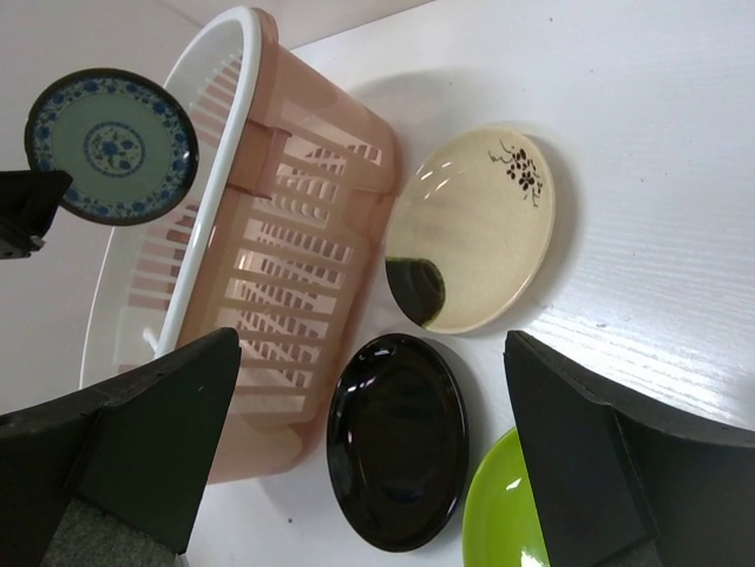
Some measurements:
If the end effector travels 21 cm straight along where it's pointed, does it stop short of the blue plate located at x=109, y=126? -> yep
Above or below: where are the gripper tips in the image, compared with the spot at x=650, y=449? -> above
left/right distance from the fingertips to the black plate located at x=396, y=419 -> 1.2 cm to the right
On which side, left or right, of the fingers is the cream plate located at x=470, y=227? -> right
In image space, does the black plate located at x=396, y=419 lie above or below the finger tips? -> below
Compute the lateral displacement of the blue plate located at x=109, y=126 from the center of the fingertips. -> 26.2 cm to the left
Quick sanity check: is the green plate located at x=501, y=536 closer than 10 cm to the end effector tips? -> nope
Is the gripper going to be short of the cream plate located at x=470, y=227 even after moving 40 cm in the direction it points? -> nope
